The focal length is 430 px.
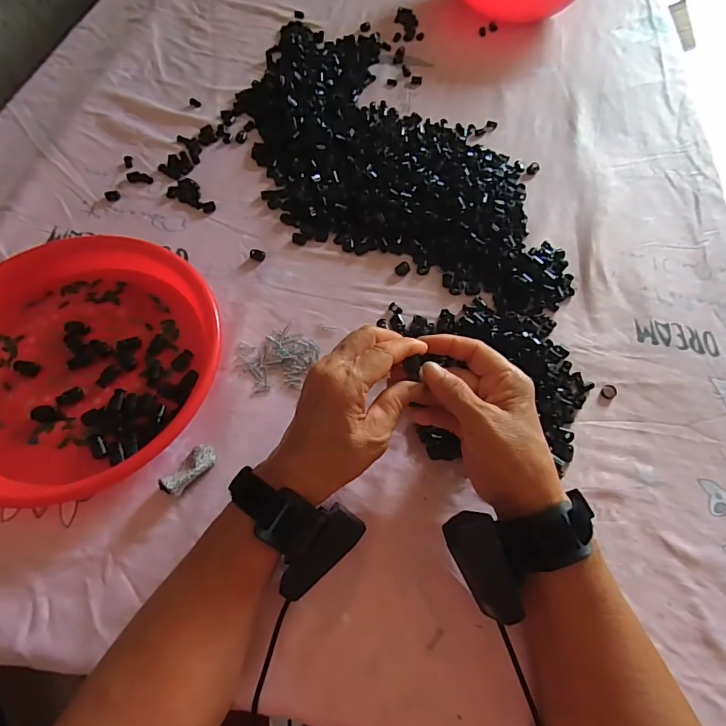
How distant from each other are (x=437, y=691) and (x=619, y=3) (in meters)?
0.998

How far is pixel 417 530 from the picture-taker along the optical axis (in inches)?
13.74

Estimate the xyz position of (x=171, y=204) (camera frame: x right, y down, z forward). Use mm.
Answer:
(-218, -180, 493)

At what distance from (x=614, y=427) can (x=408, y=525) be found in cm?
21.0

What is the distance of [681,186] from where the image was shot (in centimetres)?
53.0

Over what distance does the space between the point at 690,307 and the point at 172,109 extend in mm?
651

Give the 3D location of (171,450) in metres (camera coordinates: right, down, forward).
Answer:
(-0.163, 0.075, 0.370)

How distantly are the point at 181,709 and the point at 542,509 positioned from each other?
25.1cm

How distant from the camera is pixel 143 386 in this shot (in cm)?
38.8

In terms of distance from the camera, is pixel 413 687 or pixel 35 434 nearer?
pixel 413 687

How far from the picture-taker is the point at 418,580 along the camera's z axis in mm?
335

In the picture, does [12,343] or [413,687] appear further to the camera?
[12,343]

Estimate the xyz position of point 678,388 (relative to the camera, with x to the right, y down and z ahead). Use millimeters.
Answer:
(297, 24, 407)

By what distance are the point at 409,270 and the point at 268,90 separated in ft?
1.078

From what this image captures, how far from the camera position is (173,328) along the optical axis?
421mm

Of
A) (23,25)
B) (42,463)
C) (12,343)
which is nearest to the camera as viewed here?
(42,463)

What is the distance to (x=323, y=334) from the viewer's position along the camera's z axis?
0.428m

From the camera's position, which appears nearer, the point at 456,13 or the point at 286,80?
the point at 286,80

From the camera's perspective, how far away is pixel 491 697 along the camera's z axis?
0.988ft

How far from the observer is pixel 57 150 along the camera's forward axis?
0.514 metres

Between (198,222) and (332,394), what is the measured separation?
0.314 m

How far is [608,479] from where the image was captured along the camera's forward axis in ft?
1.223

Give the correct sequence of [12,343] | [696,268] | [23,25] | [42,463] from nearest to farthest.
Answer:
[42,463] → [12,343] → [696,268] → [23,25]
